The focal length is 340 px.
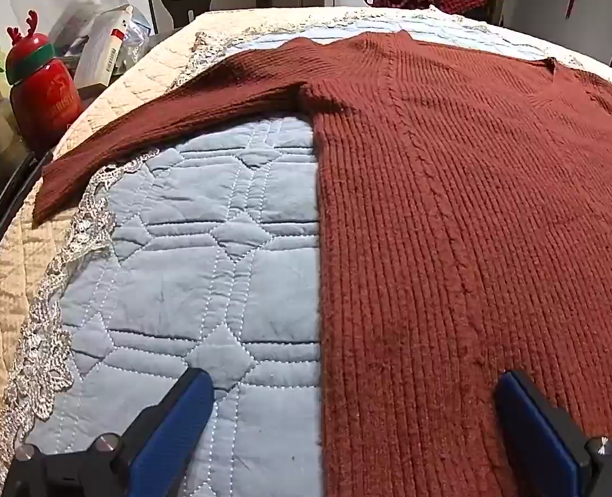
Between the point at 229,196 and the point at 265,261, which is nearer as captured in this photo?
the point at 265,261

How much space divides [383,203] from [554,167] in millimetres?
121

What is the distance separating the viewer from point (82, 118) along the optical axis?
288 mm

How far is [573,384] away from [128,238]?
0.206m

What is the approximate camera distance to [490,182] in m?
0.155

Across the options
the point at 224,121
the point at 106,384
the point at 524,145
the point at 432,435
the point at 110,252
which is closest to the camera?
the point at 432,435

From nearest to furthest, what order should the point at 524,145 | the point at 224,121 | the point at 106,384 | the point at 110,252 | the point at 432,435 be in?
the point at 432,435
the point at 106,384
the point at 110,252
the point at 524,145
the point at 224,121

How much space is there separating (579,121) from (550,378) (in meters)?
0.246

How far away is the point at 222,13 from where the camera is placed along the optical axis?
0.535 metres

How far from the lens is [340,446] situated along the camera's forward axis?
8.8cm

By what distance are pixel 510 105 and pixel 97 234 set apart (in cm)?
29.6

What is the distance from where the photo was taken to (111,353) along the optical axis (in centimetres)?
11.9

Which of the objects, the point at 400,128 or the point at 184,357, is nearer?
the point at 184,357

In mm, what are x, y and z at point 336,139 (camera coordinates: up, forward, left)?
(59, 178, -15)

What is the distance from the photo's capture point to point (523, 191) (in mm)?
151

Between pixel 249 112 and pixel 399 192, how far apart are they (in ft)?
0.406

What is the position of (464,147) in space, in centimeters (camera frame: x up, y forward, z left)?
(6.1, 17.7, -9.0)

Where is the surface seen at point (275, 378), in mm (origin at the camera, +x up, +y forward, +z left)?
(-44, 111, 11)

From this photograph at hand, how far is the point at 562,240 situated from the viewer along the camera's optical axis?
0.419 ft

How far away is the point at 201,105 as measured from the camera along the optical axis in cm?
21.6

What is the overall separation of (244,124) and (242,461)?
196mm

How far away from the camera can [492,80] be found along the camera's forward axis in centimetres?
24.9

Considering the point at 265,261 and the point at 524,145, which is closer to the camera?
the point at 265,261
